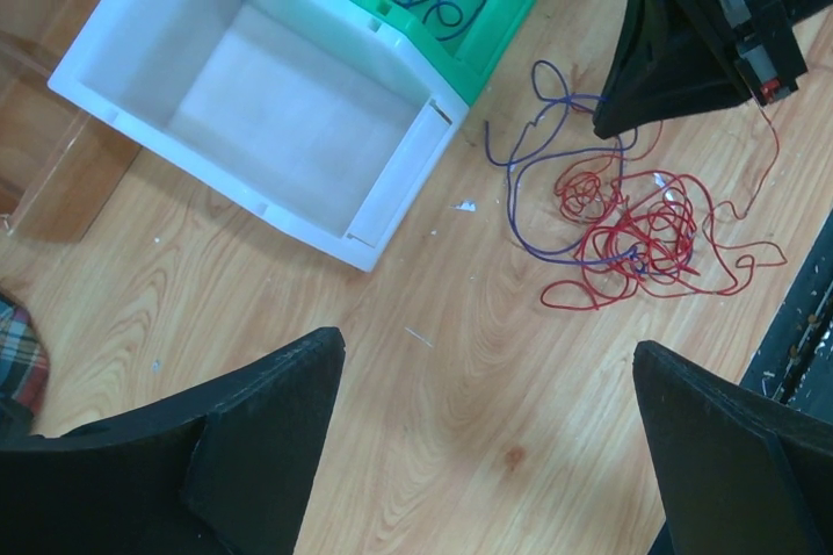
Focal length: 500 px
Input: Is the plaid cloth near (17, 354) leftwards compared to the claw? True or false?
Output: true
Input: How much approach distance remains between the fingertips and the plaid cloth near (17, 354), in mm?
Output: 80
